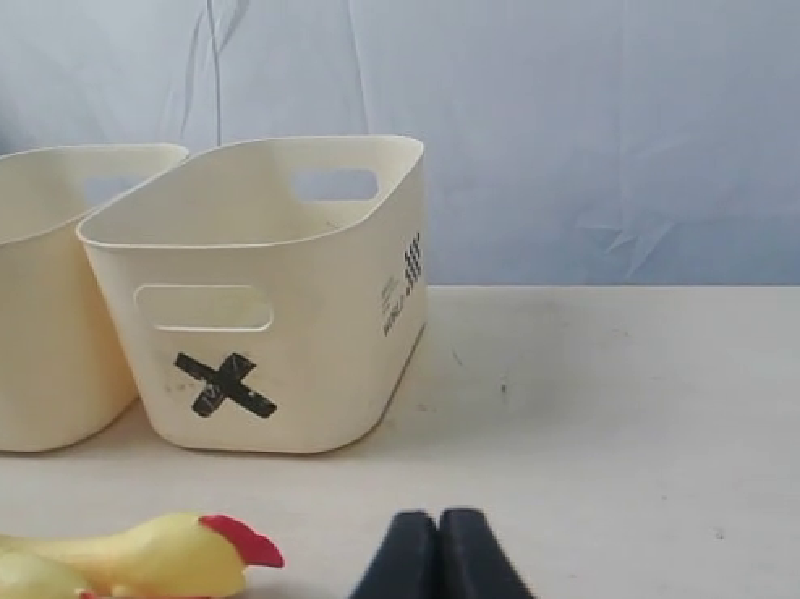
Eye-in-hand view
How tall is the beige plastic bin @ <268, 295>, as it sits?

5.6 inches

